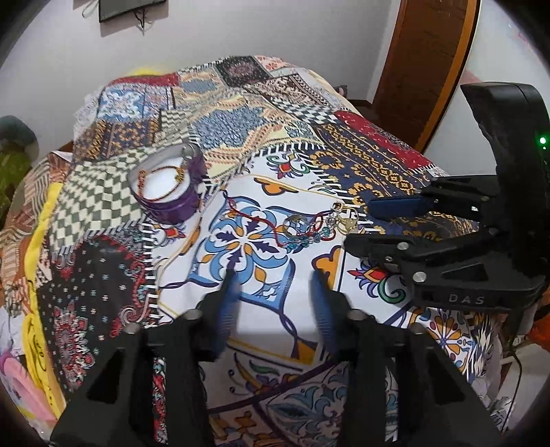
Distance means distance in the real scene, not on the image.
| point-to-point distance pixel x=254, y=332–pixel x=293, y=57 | 1712 mm |
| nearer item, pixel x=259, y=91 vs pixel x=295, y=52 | pixel x=259, y=91 |
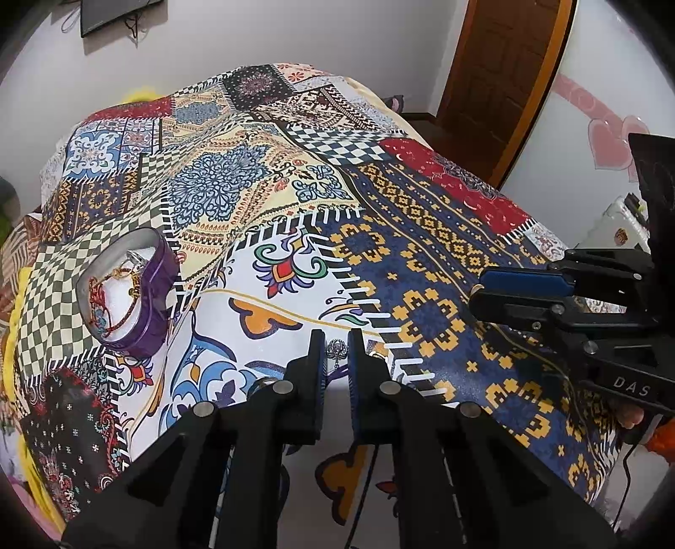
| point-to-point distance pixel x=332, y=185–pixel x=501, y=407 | 210 mm |
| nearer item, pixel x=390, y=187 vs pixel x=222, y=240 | pixel x=222, y=240 |
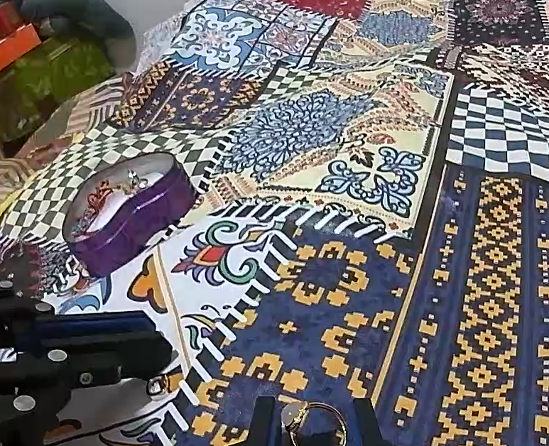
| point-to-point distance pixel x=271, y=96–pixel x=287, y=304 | 375 mm |
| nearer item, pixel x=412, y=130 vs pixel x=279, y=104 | pixel x=412, y=130 |
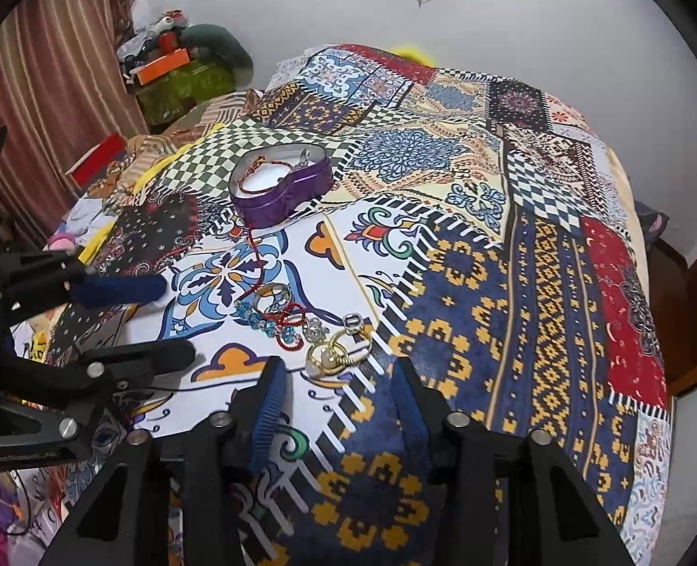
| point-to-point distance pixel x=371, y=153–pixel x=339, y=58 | 383 mm |
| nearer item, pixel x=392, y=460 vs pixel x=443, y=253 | pixel x=392, y=460 |
